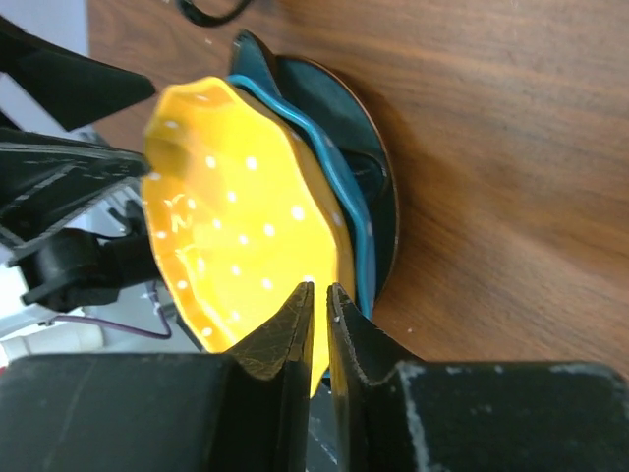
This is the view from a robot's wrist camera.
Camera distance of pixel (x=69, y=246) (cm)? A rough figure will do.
41 centimetres

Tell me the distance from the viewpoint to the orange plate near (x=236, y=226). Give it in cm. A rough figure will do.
23 centimetres

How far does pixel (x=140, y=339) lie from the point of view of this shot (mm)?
656 millimetres

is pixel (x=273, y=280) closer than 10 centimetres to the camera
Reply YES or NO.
NO

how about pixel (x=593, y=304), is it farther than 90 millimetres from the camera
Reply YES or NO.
YES

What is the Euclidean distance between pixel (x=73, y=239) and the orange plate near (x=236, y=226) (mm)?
285 millimetres

